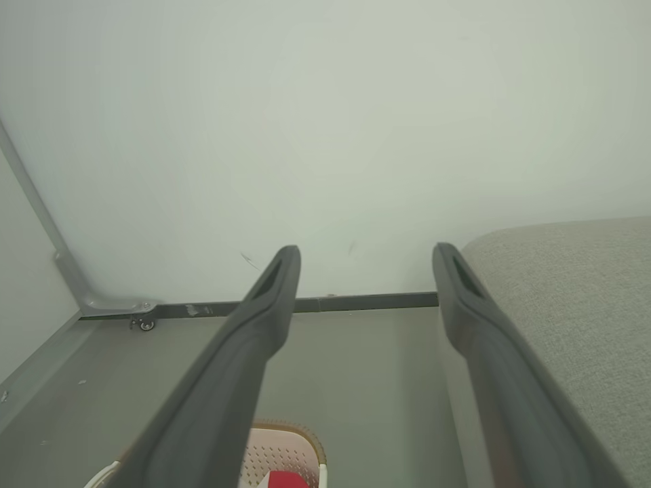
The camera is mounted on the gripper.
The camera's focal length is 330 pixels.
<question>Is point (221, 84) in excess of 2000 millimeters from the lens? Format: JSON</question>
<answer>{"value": false}</answer>
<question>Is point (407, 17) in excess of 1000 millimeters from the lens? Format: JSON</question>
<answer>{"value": false}</answer>
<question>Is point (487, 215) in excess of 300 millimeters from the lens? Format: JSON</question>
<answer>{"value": true}</answer>
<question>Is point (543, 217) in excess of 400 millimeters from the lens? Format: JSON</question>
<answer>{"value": true}</answer>
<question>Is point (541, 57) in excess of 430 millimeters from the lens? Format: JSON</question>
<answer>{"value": true}</answer>
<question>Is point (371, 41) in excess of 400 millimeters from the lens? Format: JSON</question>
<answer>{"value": true}</answer>
